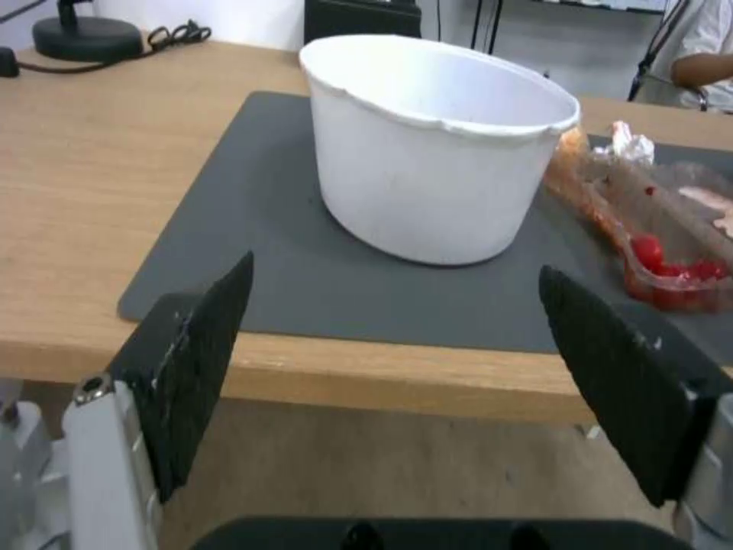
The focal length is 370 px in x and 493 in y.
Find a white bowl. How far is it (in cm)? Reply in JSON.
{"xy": [439, 134], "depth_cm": 23.0}
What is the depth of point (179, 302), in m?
0.10
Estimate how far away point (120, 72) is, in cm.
54.3
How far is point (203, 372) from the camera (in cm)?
9.5
